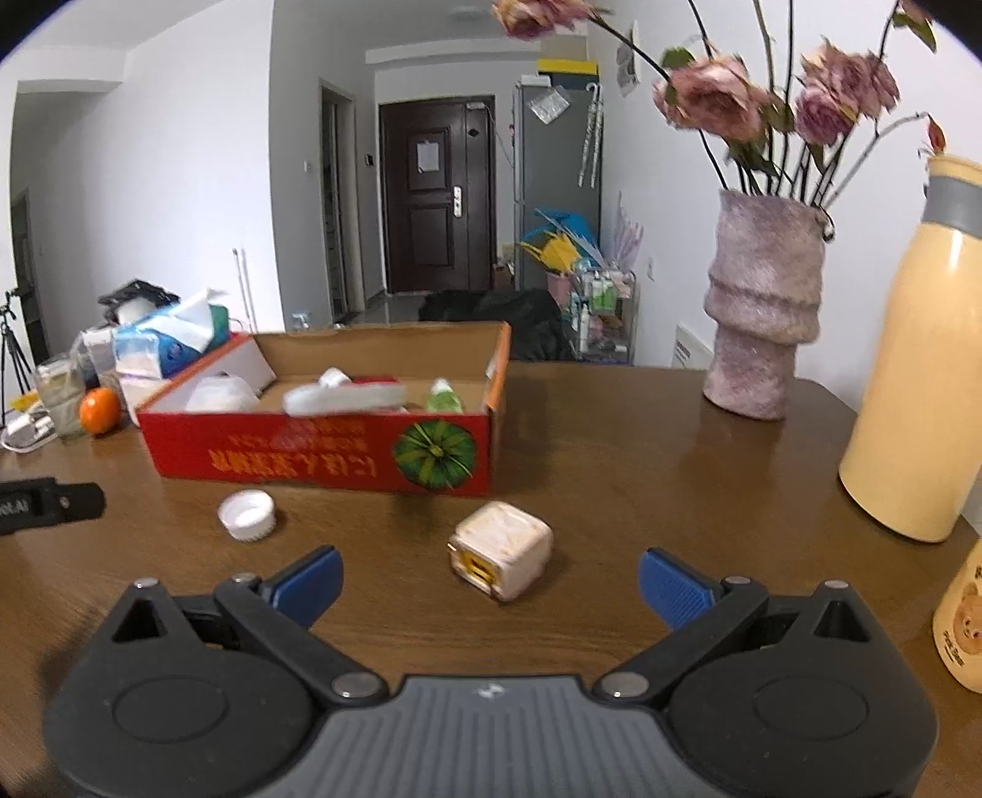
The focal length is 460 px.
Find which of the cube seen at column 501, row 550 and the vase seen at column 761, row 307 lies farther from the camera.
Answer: The vase, I'd say.
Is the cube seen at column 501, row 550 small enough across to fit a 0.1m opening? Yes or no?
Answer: yes
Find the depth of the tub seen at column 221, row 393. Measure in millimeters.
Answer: Its depth is about 373mm.
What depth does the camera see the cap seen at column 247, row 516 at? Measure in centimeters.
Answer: Roughly 28.7cm from the viewpoint.
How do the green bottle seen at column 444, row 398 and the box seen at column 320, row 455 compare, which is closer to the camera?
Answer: That would be the box.
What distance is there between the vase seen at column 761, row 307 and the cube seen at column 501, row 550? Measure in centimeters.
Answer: About 35.3cm.
